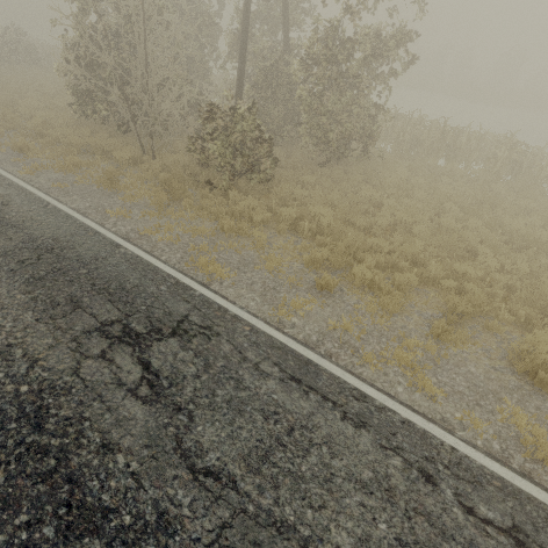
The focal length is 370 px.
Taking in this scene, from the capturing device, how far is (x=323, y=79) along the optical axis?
11.2 m

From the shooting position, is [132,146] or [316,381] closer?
[316,381]

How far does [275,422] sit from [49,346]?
3410mm

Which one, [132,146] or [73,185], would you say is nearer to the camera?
[73,185]

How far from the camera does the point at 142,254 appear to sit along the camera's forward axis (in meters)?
7.80

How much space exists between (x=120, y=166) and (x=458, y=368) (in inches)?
454

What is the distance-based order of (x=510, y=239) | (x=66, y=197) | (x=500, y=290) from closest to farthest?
(x=500, y=290)
(x=66, y=197)
(x=510, y=239)

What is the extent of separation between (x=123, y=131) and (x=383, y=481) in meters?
14.2

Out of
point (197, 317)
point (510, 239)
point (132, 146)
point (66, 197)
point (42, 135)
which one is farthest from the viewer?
point (42, 135)

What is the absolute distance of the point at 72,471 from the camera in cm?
397

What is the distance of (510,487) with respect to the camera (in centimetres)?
443

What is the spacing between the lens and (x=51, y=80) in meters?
22.7

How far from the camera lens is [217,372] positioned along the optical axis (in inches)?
210

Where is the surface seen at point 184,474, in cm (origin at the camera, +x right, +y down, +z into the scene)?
(-98, 218, 407)

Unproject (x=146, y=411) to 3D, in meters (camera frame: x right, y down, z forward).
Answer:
(-1.59, 1.71, 4.66)

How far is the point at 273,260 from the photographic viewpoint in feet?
27.5

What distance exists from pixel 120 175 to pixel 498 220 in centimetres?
1206

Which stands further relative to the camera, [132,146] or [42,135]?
[42,135]

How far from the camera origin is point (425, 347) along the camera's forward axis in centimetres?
652

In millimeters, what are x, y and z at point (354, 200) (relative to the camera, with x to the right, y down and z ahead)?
(2505, -2295, 11501)

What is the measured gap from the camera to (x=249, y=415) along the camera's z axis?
4.80m

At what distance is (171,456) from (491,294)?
296 inches
